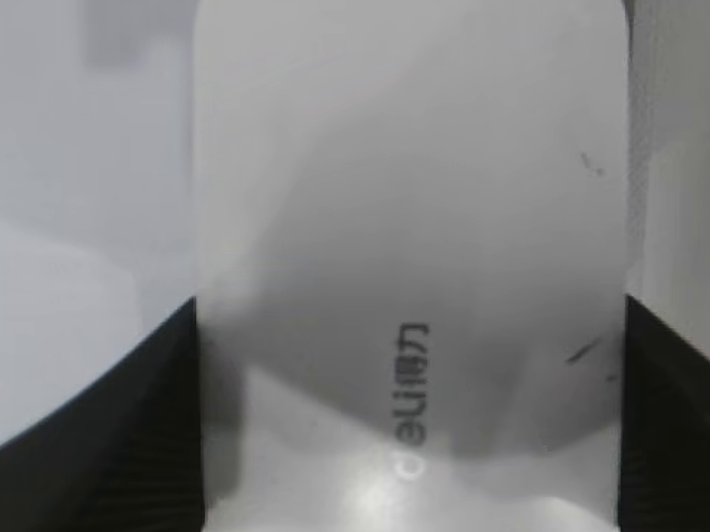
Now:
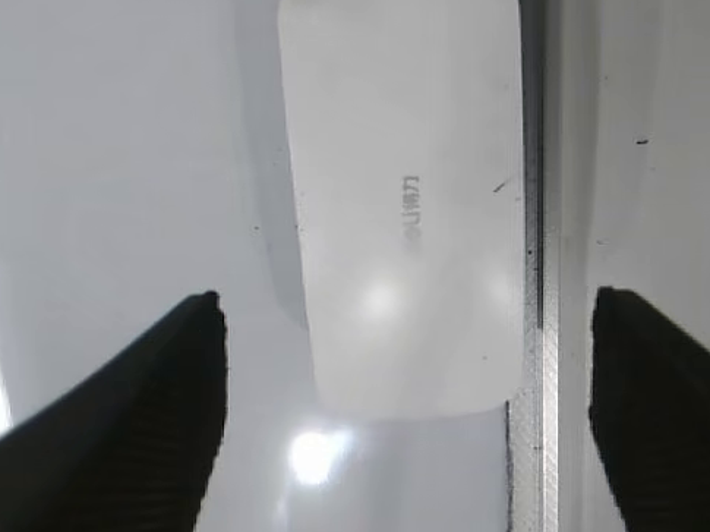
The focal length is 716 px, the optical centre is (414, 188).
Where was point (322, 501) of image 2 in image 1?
out of view
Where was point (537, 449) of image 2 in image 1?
out of view
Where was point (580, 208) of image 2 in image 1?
hidden
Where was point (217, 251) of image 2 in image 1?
hidden
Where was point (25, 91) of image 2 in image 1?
out of view
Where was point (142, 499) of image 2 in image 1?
on the gripper
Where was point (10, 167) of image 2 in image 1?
out of view
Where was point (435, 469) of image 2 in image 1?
out of view
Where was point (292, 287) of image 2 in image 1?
hidden
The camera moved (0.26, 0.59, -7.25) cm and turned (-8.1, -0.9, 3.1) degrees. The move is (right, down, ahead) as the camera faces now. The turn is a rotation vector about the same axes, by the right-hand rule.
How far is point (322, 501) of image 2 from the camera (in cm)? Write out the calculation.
Same point in image 1: out of view, so can't triangulate
Depth ≈ 26.7 cm
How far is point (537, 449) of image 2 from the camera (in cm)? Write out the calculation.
Same point in image 1: out of view, so can't triangulate
Depth ≈ 26.7 cm
